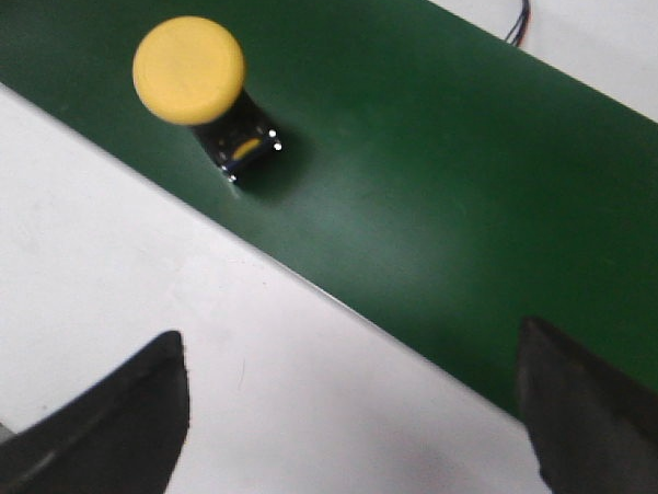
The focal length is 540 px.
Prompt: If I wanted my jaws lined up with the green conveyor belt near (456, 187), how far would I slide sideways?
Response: 0.046m to the right

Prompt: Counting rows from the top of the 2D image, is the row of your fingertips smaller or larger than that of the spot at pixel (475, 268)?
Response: larger

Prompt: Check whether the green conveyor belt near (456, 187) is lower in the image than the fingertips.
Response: no

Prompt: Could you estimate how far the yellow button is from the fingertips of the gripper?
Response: 0.112m

